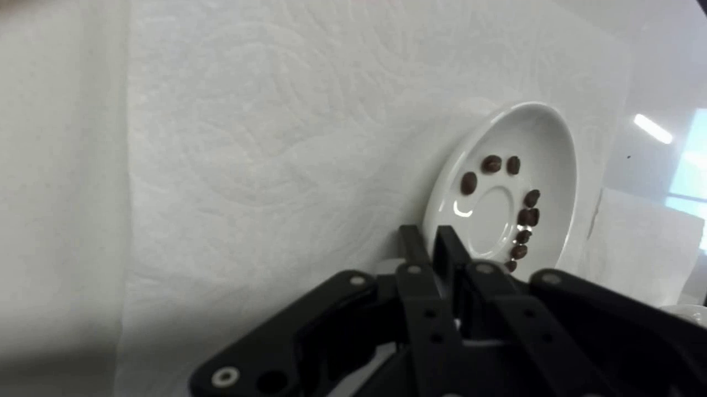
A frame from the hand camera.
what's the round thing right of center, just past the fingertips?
a small white saucer
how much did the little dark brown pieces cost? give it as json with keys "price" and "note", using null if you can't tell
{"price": null, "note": "can't tell the price from the photo"}
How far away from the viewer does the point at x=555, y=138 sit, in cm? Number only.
19.7
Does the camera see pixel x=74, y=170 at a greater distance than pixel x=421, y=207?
no
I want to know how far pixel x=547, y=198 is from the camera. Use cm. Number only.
21.3
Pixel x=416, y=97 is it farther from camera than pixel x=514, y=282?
yes
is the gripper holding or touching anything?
its fingertips are at the rim of a white saucer, but it's hard to tell if they're gripping it.
